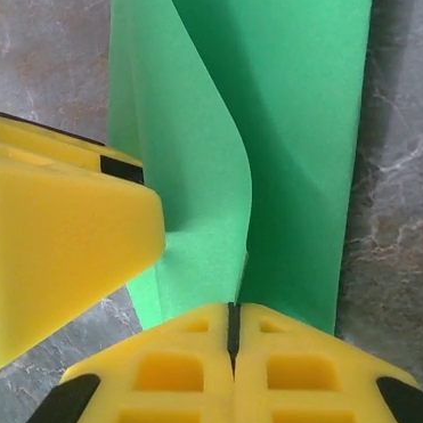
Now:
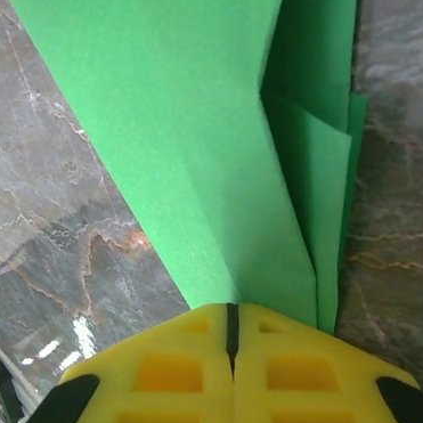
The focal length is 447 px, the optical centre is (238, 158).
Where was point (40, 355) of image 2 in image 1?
out of view
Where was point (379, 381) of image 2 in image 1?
on the gripper
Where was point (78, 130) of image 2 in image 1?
hidden
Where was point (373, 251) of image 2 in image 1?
on the gripper
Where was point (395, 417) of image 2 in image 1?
on the gripper
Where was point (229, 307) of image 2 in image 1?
on the gripper
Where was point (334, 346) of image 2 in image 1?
on the gripper
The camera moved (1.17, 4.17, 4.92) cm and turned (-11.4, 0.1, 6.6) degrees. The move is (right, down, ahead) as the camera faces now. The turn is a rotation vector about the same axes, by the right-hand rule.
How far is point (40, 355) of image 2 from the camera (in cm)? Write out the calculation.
Same point in image 1: out of view, so can't triangulate
Estimated depth ~ 22.8 cm
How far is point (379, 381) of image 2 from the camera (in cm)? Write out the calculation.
Same point in image 1: it moves with the camera, so can't triangulate
Estimated depth ~ 6.2 cm
